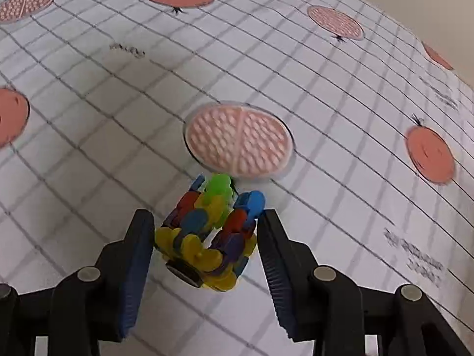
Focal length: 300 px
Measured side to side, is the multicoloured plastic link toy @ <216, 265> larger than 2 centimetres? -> Yes.
